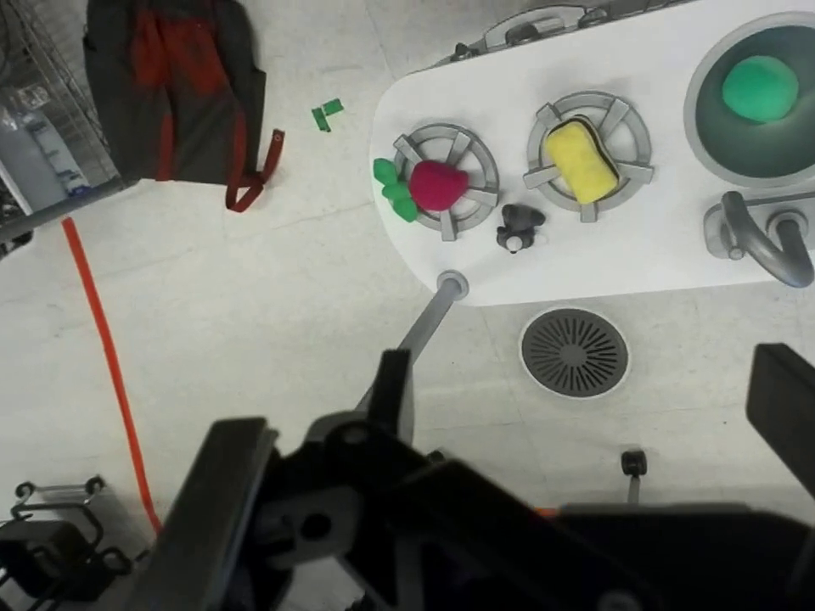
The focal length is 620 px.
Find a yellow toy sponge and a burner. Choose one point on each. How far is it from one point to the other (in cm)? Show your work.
Yellow toy sponge: pixel (577, 154), depth ≈ 62.6 cm
Burner: pixel (588, 103), depth ≈ 65.9 cm
Offset in the image plane ≈ 6.4 cm
Depth offset = 65.9 − 62.6 = 3.3 cm
Straight-line distance = √(offset in the image plane² + depth offset²) = √(6.4² + 3.3²) = 7.2 cm
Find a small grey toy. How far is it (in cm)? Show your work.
Position in the image: (525, 219)
Opposite edges: (506, 249), (528, 206)
Apparent span = √((528 − 506)² + (249 − 206)²) = 48 px
Physical span ≈ 5.6 cm
Distance = focal length × physical span / apparent span = 620 × 5.6 / 48 = 72.3 cm
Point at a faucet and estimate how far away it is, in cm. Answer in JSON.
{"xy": [789, 264], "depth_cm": 51.3}
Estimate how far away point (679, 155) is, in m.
0.660
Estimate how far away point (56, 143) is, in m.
1.281
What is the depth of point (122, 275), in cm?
166.8
